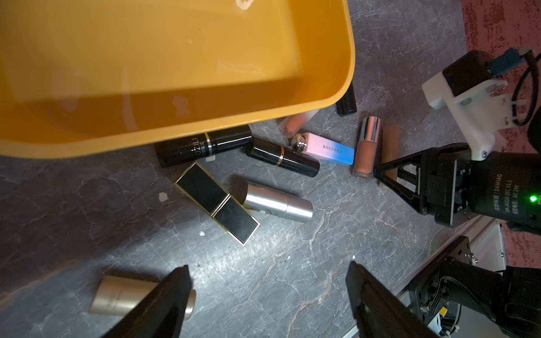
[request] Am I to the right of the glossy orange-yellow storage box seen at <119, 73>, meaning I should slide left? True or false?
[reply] True.
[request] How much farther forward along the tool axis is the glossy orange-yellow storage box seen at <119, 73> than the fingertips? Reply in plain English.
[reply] The along-axis distance from the fingertips to the glossy orange-yellow storage box seen at <119, 73> works out to 0.092 m.
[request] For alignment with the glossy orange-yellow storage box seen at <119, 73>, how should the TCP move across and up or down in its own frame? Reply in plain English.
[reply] Aligning the claw with the glossy orange-yellow storage box seen at <119, 73> in the gripper's frame takes 0.110 m left and 0.083 m up.
